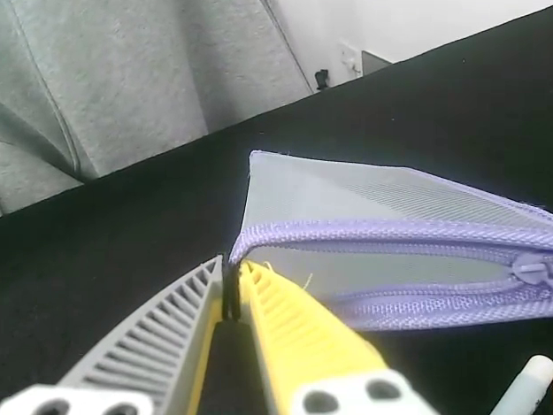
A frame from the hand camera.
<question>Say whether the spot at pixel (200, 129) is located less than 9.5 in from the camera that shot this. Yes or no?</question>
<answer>no</answer>
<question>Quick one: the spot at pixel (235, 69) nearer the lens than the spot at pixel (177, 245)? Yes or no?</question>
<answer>no</answer>
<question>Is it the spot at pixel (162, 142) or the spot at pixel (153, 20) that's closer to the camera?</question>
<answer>The closer one is the spot at pixel (153, 20).</answer>
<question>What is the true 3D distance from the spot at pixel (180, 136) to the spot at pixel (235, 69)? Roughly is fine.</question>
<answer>Around 4 in.</answer>
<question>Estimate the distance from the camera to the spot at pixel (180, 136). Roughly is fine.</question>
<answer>Maybe 17 in.</answer>
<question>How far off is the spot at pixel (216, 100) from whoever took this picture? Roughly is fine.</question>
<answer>I'd estimate 17 in.</answer>
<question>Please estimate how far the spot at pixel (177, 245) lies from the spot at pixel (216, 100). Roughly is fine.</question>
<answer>Looks like 8 in.</answer>
